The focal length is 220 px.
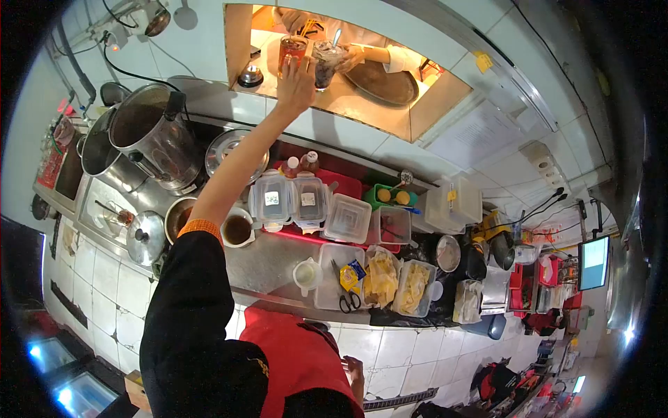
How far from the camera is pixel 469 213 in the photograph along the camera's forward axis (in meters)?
0.622

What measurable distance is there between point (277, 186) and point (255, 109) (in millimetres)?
279

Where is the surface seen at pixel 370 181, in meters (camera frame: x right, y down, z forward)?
(0.159, -0.112, 0.827)

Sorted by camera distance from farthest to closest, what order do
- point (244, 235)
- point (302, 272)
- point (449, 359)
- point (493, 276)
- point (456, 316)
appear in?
point (449, 359), point (493, 276), point (456, 316), point (302, 272), point (244, 235)

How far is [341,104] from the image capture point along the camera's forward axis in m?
0.604

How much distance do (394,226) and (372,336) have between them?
126.3cm

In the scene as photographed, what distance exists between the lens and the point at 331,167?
80.5 cm

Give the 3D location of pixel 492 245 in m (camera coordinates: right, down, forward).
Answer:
(0.821, 0.180, 0.839)

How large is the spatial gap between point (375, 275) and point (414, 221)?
0.271 meters

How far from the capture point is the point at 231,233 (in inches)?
24.23

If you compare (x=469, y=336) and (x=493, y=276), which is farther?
(x=469, y=336)

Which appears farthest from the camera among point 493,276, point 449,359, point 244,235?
point 449,359

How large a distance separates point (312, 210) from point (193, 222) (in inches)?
15.53

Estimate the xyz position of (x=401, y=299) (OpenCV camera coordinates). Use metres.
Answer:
(0.295, 0.367, 0.793)

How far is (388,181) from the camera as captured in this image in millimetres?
807

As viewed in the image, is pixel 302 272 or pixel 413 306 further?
pixel 413 306

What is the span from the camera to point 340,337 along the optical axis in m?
1.516

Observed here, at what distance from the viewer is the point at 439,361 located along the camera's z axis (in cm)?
170.7

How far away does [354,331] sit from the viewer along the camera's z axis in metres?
1.538

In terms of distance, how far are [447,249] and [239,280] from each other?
95.4 centimetres

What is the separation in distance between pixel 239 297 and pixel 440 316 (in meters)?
0.914

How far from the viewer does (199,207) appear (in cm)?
31.5

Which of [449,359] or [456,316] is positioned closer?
[456,316]
